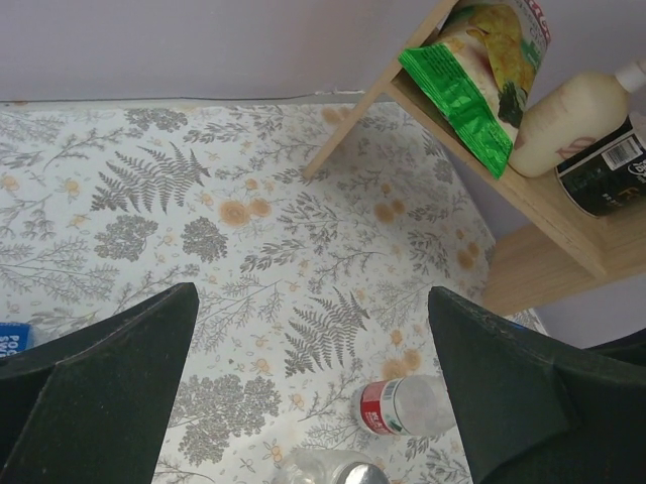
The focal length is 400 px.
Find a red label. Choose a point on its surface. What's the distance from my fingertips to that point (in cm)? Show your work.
Where the fingertips would meet: at (311, 293), depth: about 14.9 cm
Red label: at (370, 408), depth: about 46.5 cm
Ahead = object depth - fingertip depth = 46.5 - 14.9 = 31.6 cm
Right of the fingertips: about 6.7 cm
Down from the fingertips: about 17.4 cm
Total distance = sqrt(ahead^2 + right^2 + down^2) = sqrt(31.6^2 + 6.7^2 + 17.4^2) = 36.7 cm
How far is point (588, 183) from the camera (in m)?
0.52
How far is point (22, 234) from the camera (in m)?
0.41
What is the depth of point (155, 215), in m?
0.48
